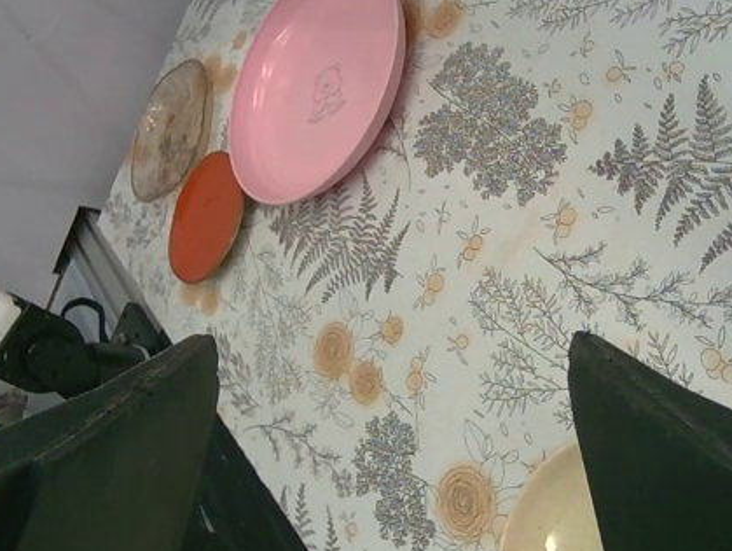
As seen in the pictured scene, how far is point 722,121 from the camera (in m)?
0.308

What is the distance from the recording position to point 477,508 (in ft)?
1.202

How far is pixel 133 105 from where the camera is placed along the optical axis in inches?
32.61

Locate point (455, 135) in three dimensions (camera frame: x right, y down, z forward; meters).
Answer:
(0.057, -0.089, 0.432)

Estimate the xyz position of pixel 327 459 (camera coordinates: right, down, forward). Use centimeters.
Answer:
(-2.5, 12.1, 46.0)

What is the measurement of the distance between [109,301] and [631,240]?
597mm

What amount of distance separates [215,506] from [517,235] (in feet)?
1.073

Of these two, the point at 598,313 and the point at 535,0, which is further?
the point at 535,0

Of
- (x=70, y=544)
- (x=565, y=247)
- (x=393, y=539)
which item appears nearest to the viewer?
(x=70, y=544)

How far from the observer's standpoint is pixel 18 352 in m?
0.550

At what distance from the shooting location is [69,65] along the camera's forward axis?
77.1cm

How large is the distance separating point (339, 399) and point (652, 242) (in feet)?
0.756

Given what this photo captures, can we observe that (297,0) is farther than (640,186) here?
Yes

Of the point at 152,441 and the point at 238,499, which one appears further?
the point at 238,499

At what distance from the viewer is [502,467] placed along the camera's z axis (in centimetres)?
36.0

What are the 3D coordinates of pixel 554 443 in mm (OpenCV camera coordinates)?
(95, 84, 341)

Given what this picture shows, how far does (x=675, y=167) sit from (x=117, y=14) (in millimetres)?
663

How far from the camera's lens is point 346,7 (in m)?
0.532

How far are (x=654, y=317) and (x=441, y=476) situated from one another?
0.151 meters

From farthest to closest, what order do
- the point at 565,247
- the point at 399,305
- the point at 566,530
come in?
the point at 399,305 → the point at 565,247 → the point at 566,530

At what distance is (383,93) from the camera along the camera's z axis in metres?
0.450

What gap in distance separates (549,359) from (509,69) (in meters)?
0.178

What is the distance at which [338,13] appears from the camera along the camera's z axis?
0.541 metres
